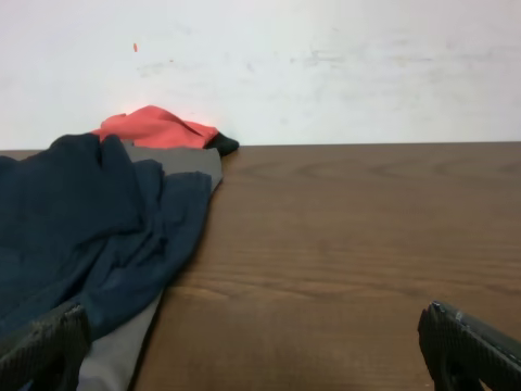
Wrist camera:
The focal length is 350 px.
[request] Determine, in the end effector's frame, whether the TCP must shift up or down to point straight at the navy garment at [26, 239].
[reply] It's down.
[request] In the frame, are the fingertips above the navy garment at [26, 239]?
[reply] No.
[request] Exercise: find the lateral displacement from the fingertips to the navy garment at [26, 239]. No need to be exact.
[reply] Around 21 centimeters to the left.
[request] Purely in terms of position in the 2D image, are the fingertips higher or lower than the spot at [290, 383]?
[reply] In the 2D image, the fingertips appear higher than the spot at [290, 383].
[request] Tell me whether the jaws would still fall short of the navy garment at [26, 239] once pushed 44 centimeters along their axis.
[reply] no
